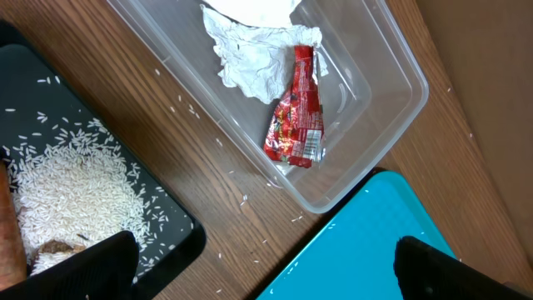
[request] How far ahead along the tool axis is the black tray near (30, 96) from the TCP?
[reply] 170 mm
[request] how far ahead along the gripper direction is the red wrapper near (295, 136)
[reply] 219 mm
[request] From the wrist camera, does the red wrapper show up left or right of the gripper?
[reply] Right
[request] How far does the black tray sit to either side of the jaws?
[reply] Left: 216 mm
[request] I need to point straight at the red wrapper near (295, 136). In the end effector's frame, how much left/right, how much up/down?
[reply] Right: 33 mm / down: 51 mm
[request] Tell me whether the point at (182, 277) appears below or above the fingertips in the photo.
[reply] Below
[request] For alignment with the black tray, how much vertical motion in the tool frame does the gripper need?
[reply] Up: 10 mm
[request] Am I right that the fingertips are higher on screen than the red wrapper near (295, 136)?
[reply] No
